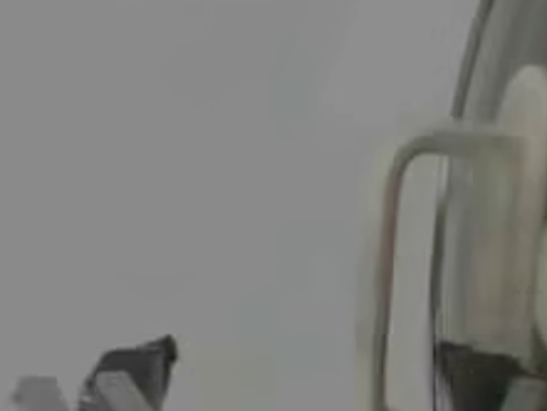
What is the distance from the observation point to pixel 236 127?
1.828 ft

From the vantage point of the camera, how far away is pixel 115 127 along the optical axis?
1.823 ft

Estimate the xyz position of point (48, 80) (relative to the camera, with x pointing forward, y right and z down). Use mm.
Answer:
(548, -153, -85)

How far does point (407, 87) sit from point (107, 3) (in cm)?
20.9

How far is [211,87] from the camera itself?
0.55m

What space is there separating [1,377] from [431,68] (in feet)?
1.20

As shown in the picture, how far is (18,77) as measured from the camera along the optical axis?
1.794ft

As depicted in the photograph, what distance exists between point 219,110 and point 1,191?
0.525 feet

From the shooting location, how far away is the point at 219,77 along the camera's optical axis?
55.1cm

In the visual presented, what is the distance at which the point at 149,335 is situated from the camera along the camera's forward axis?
576 mm

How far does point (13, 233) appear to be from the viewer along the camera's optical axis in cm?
56.4

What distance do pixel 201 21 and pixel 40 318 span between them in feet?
0.77

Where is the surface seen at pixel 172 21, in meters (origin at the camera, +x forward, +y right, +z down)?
(0.540, -0.068, -0.124)

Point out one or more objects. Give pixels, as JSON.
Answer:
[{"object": "cover handle", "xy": [389, 258]}]

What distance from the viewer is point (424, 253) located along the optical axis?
57.9 cm
